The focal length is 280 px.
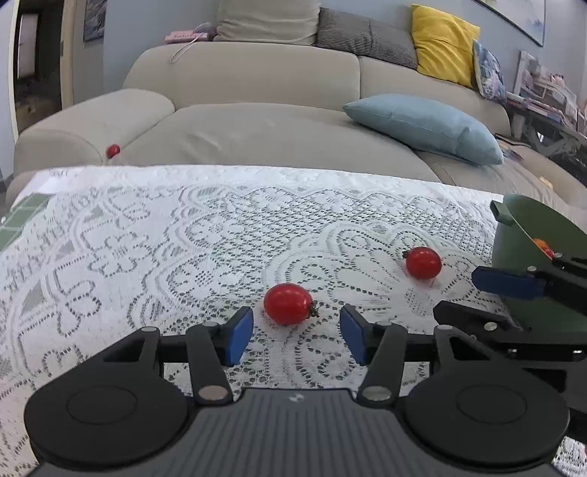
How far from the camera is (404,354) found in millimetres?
76

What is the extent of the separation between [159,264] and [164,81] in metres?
1.030

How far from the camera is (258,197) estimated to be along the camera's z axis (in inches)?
13.21

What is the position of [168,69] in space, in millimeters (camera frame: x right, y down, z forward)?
(-505, -685, 892)

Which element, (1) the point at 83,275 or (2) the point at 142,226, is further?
(2) the point at 142,226

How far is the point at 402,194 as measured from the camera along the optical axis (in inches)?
15.59

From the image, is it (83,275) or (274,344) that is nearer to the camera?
(274,344)

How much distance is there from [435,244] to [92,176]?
19.82 inches

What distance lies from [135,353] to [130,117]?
2.559ft

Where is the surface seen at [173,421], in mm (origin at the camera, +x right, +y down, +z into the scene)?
(-26, 39, 46)

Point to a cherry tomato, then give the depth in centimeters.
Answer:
(288, 303), 17.5 centimeters

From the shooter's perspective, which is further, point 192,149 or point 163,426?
point 192,149

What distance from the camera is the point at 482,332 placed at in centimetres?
11.5

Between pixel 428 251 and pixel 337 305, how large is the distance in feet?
0.335

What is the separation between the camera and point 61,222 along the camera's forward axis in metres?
0.251

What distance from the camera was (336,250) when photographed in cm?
26.4

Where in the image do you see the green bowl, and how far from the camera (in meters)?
(519, 235), 0.176 meters

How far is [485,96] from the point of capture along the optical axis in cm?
106.9

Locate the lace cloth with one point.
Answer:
[153, 235]

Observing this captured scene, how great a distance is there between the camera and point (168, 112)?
84.9cm
